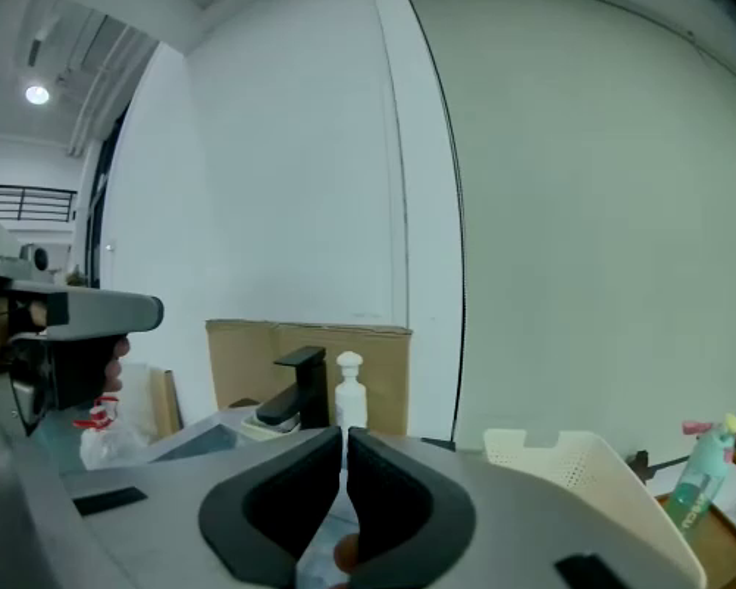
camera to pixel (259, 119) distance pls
21.7 inches
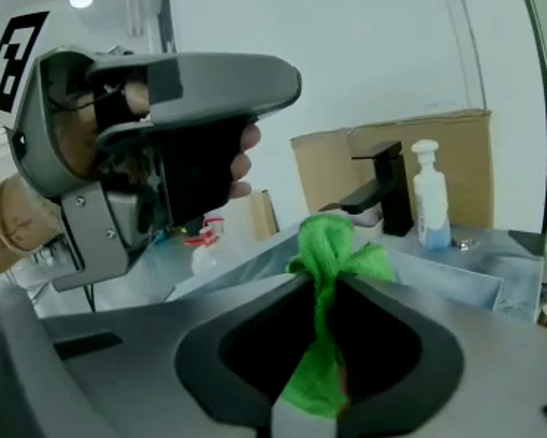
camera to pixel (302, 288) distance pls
4.2 inches
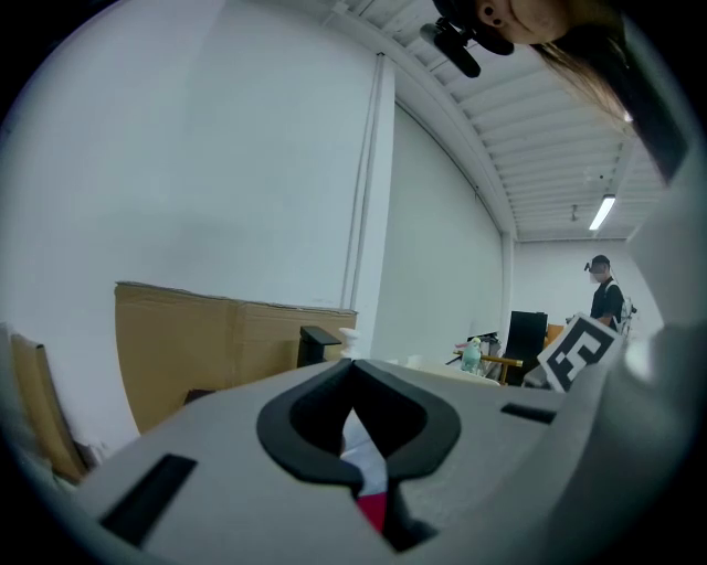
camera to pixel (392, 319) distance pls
35.2 inches
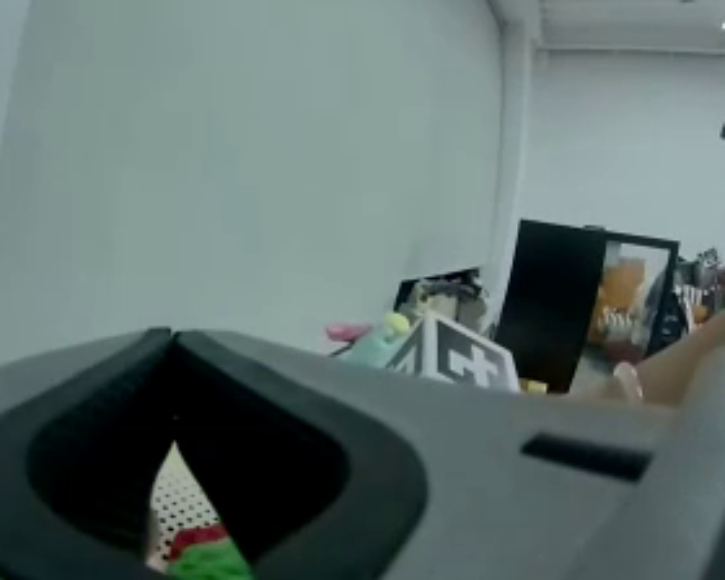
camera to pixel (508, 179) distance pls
139.9 inches
